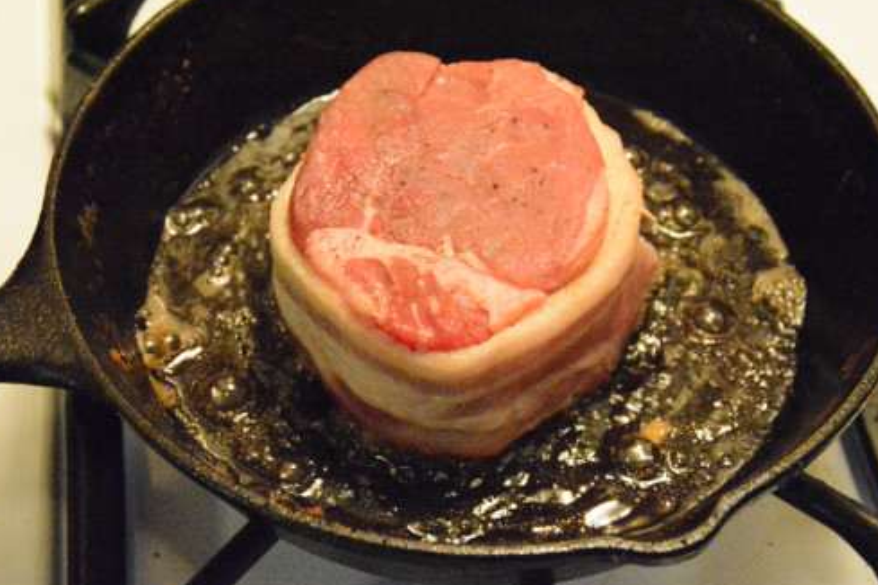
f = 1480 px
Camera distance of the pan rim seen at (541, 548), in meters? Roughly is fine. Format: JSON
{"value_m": 0.33}

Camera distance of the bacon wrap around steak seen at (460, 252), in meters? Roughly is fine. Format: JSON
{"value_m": 0.39}

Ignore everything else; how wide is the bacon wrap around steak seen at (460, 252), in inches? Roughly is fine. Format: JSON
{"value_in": 4}

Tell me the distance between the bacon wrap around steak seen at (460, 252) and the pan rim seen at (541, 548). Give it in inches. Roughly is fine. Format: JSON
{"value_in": 4}

